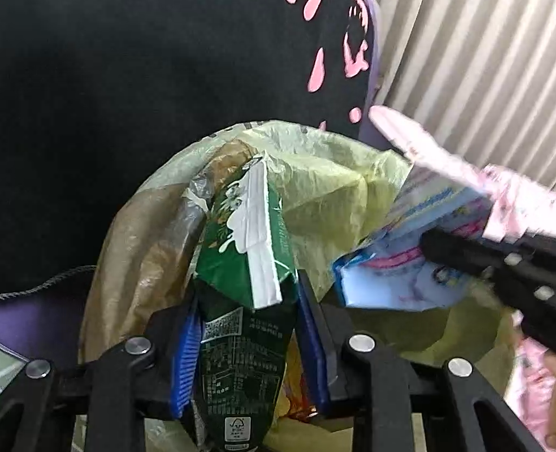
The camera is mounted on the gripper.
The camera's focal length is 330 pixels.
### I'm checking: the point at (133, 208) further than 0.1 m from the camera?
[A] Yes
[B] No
A

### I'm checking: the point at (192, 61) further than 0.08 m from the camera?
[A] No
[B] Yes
B

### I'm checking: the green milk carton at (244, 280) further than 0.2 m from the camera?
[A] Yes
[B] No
B

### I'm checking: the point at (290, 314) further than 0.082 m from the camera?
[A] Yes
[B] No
A

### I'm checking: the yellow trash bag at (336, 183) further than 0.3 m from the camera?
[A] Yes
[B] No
B

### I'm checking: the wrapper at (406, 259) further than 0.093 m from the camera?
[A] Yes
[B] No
A

